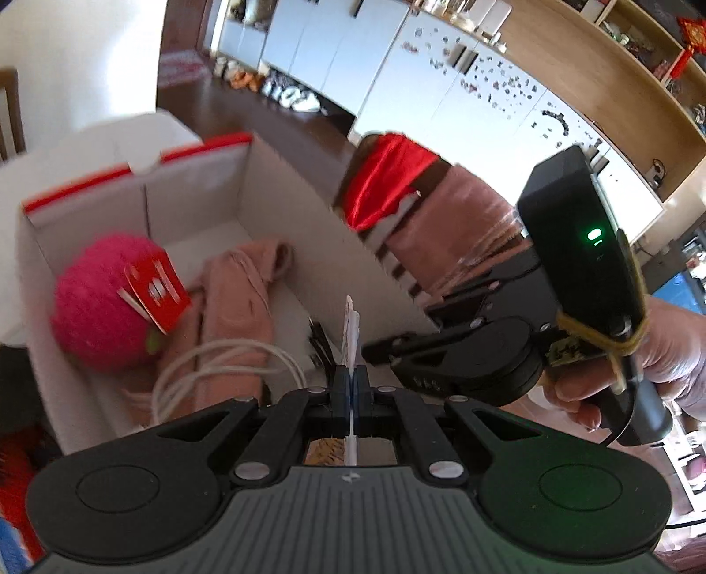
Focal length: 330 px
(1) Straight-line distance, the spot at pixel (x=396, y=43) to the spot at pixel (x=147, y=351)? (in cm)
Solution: about 191.4 centimetres
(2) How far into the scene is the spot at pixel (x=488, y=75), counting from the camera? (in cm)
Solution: about 126.3 centimetres
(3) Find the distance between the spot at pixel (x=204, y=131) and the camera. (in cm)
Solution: about 160.7 centimetres
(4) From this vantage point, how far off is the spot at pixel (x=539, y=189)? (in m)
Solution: about 0.094 metres
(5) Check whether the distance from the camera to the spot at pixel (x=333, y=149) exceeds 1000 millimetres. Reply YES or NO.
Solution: YES
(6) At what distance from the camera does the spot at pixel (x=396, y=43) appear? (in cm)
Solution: about 142.6 centimetres
